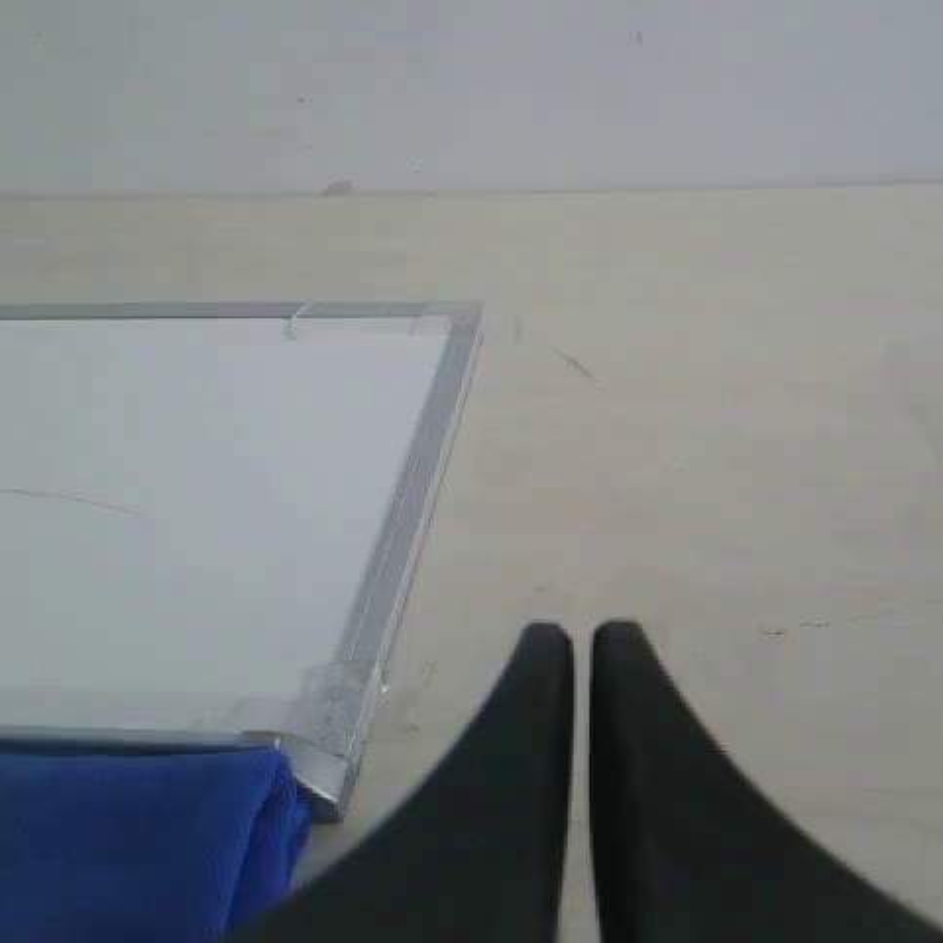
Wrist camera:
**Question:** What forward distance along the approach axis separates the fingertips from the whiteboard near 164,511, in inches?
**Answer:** 10.9 in in the pointing direction.

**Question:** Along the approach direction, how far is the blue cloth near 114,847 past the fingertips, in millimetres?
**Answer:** The blue cloth near 114,847: 92 mm.

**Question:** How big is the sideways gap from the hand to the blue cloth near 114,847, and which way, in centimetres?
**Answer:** Close to 11.7 cm left.

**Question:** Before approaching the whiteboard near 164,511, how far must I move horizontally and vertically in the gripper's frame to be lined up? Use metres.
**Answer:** Go 0.179 m left and 0.105 m down.

